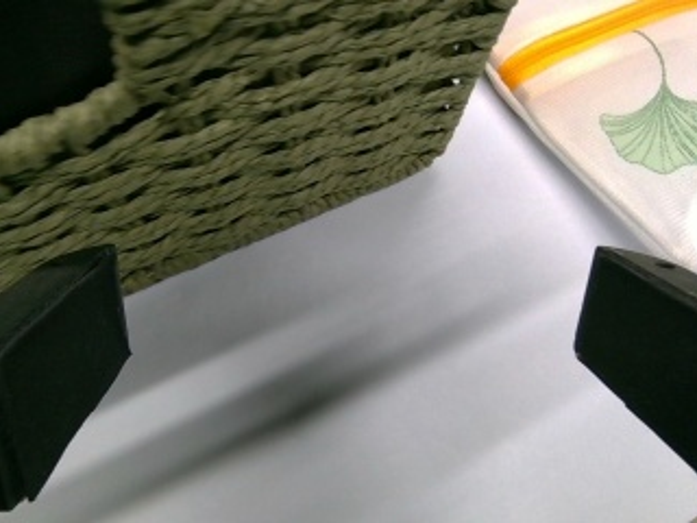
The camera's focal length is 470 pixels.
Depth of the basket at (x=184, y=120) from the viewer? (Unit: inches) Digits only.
3.9
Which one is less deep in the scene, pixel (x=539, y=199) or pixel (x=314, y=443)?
pixel (x=314, y=443)
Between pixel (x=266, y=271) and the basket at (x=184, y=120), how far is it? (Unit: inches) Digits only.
2.7
